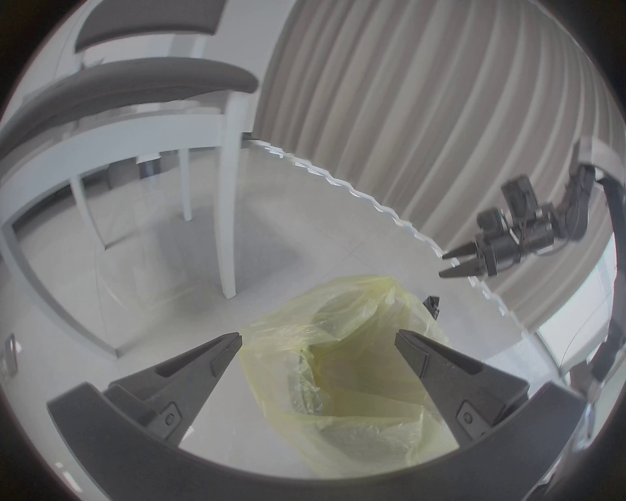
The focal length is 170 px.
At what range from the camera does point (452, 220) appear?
0.954 meters

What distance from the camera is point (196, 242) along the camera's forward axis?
1.619ft

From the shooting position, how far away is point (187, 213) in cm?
52.2

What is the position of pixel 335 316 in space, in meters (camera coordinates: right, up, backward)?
(0.025, -0.074, -0.184)

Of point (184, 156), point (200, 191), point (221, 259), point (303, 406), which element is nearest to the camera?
point (303, 406)

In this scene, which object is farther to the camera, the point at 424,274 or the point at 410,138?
the point at 410,138

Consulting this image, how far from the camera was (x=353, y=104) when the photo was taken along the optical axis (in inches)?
41.06

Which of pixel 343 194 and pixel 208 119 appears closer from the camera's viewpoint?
pixel 208 119

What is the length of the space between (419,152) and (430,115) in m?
0.265

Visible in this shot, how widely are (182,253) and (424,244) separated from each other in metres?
1.334

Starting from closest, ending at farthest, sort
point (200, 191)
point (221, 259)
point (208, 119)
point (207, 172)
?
point (208, 119) < point (221, 259) < point (200, 191) < point (207, 172)

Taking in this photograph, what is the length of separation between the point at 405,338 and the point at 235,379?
35.7 centimetres

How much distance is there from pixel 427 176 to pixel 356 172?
0.544 meters

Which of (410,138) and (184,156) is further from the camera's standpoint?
(410,138)

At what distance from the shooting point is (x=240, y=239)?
22.40 inches

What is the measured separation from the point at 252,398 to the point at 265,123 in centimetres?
217.0

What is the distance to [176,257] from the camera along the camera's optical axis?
0.427 m

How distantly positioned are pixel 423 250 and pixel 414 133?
78.3cm

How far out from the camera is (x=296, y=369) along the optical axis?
131 mm

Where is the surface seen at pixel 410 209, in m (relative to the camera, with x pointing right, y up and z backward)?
(0.695, 0.300, -1.095)

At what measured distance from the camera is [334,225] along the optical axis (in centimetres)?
83.0

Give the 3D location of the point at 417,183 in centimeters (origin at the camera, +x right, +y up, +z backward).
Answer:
(71.7, 46.7, -101.0)

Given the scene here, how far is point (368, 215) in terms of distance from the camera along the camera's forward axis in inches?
42.13
